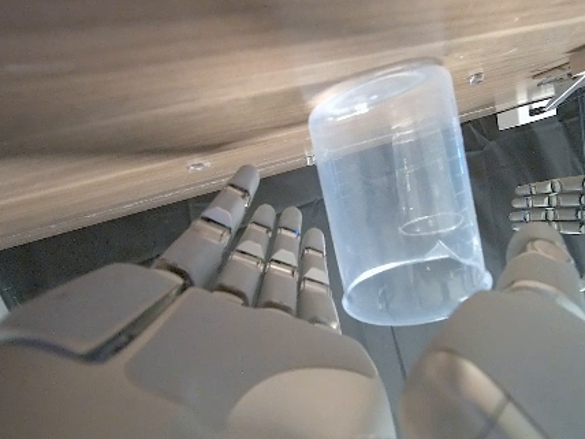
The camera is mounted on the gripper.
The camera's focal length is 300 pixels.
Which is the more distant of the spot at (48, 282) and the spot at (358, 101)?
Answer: the spot at (48, 282)
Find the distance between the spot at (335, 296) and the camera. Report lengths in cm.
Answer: 78.5 centimeters
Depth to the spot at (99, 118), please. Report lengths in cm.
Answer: 9.3 centimeters
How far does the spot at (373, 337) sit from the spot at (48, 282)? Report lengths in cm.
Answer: 76.7 centimeters
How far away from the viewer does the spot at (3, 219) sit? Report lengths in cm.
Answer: 23.6 centimeters
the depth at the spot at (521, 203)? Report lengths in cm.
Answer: 47.8 centimeters
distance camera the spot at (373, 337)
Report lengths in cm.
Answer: 81.5 centimeters
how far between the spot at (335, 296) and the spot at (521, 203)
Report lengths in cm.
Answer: 45.8 centimeters
